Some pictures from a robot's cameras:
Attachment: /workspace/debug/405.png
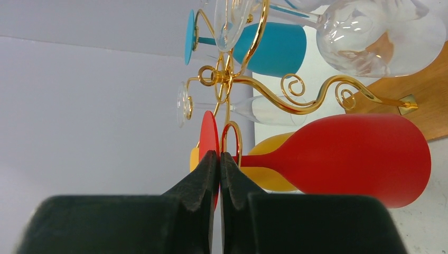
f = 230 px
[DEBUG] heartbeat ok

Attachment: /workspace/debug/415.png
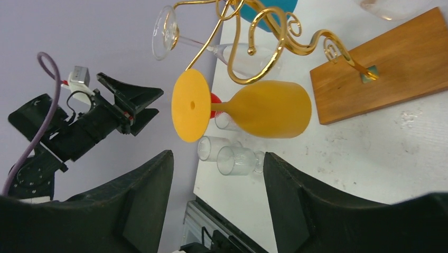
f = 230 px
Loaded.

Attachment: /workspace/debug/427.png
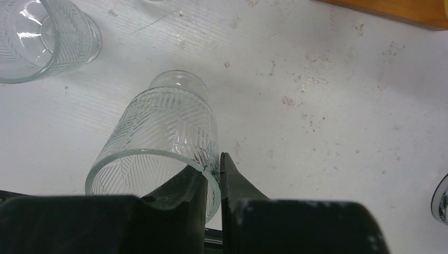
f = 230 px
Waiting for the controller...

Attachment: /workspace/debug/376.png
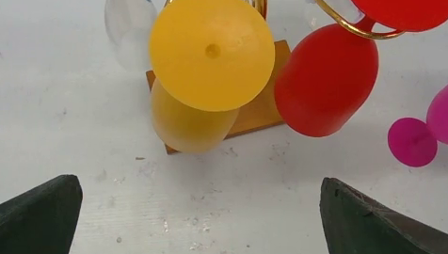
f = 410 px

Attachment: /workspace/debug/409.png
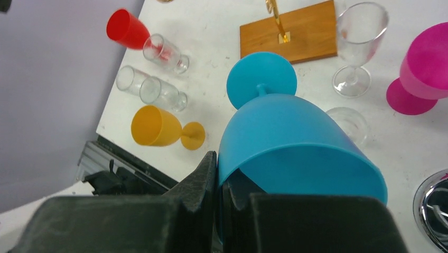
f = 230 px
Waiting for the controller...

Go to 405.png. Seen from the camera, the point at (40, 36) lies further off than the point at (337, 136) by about 18 in.
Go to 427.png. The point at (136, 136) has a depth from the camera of 4 in.
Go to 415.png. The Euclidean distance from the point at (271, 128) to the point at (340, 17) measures 14 in.
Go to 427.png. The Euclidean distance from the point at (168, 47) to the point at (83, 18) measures 4 in.
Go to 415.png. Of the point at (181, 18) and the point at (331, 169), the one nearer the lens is the point at (331, 169).
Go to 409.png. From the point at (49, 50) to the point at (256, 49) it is 22 in.
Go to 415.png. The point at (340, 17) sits 18 in from the camera.
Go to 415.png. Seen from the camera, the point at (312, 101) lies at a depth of 19 in.
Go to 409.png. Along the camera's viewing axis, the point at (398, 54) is 17 in out.
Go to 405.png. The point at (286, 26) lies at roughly 13 in from the camera.
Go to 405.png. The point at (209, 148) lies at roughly 6 in from the camera.
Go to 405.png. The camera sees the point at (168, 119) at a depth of 29 in.
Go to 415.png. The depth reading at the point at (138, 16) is 26 in.
